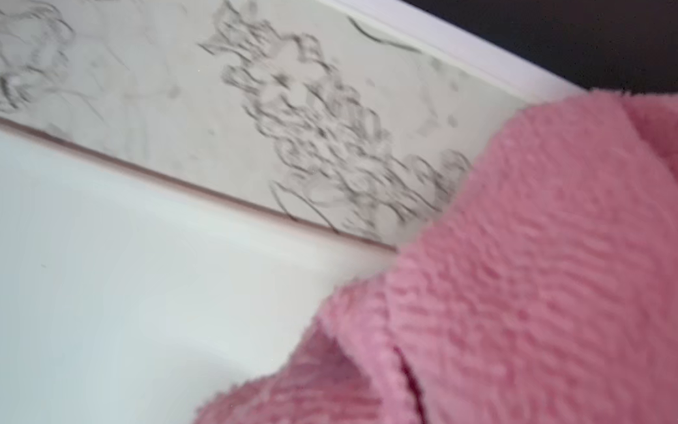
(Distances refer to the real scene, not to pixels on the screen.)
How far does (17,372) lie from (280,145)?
0.313 ft

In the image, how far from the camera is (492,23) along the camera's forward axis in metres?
0.11

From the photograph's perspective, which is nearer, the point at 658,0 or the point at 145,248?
the point at 658,0

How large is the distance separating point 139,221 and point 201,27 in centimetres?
5.4

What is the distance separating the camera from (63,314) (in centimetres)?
14.1

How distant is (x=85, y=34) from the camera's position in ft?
0.48

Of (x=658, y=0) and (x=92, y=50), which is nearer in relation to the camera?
(x=658, y=0)

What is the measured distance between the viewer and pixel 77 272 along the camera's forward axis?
141 millimetres

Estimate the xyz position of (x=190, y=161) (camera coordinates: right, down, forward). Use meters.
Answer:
(-0.039, -0.013, 0.132)

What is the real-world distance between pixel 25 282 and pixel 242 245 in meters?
0.07

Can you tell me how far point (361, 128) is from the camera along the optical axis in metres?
0.12

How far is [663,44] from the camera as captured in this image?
9.3 centimetres

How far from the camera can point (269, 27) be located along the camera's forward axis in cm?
12.7

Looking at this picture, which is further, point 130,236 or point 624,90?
point 130,236

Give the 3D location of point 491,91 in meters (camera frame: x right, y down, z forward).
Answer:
(0.039, -0.029, 0.107)

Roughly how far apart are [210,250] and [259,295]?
0.059ft

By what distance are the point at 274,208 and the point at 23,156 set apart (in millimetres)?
78

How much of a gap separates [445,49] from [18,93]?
127mm

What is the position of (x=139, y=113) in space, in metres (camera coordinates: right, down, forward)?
(-0.054, -0.026, 0.138)

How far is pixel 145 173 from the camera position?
0.447 ft

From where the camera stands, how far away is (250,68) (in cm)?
12.8
